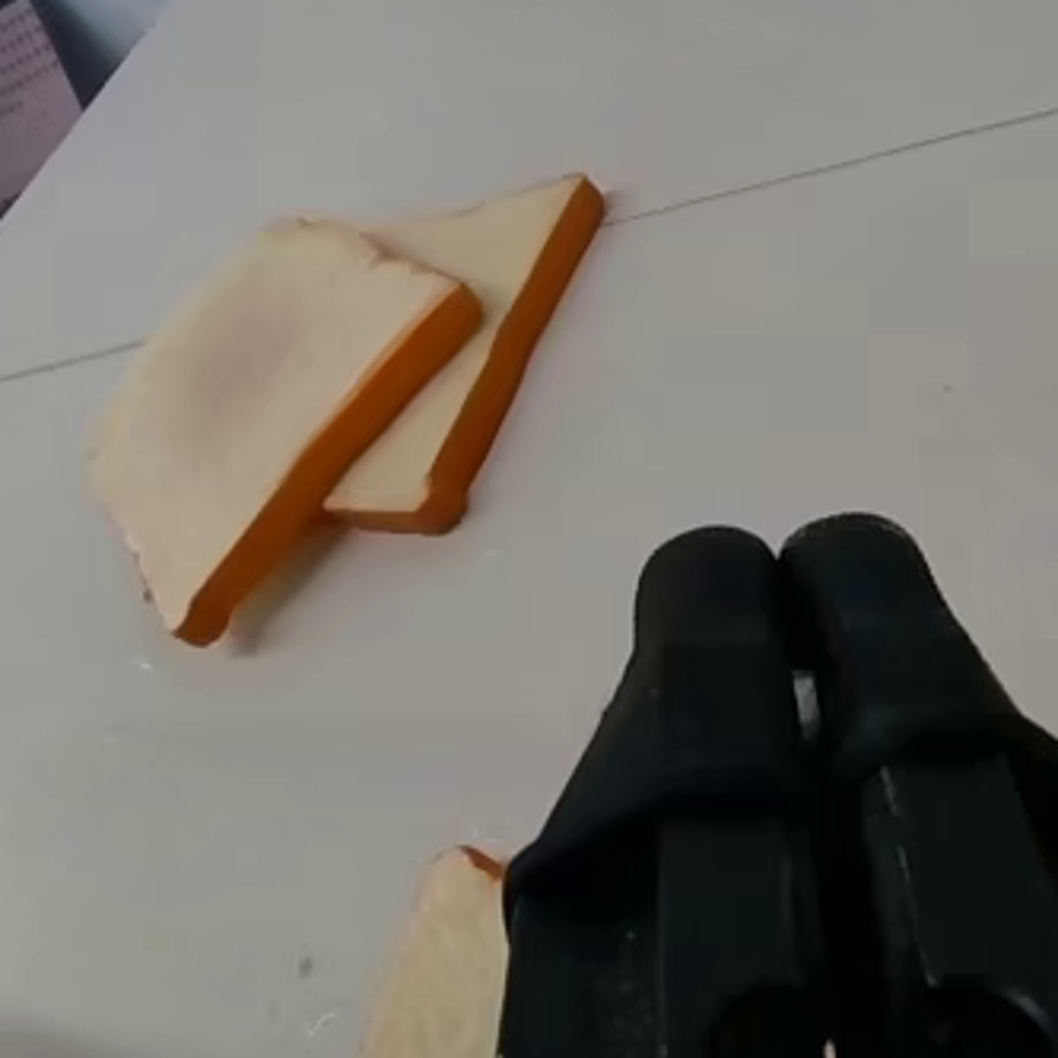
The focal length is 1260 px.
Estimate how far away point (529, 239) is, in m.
0.329
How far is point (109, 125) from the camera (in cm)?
71.0
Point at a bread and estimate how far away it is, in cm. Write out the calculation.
Position in the image: (243, 408)
Opposite edges: (130, 549), (383, 252)
Apparent size = √((383 − 130)² + (549 − 252)²) = 390 px
Real size ≈ 10.4 cm
Depth = focal length × real size / apparent size = 1260 × 10.4 / 390 = 33.6 cm
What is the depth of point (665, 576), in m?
0.092
